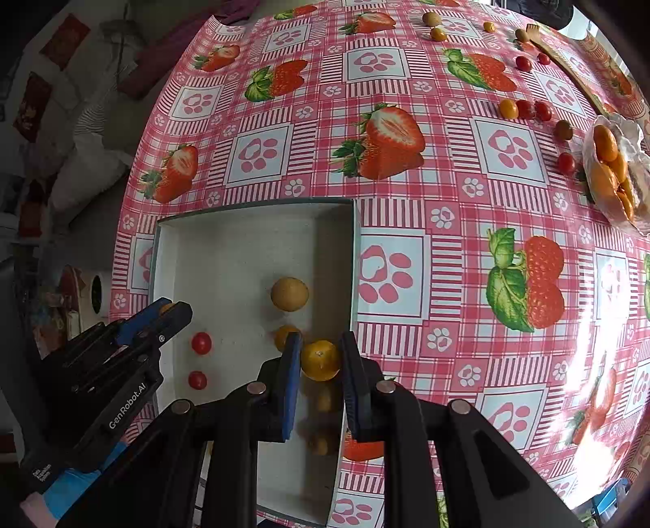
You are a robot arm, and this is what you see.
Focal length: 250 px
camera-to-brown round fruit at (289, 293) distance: 18.0 centimetres
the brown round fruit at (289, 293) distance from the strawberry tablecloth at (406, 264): 9.0 centimetres
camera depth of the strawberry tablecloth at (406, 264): 18.2 centimetres
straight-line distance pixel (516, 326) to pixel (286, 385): 18.1 centimetres
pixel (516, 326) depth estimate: 14.9 centimetres
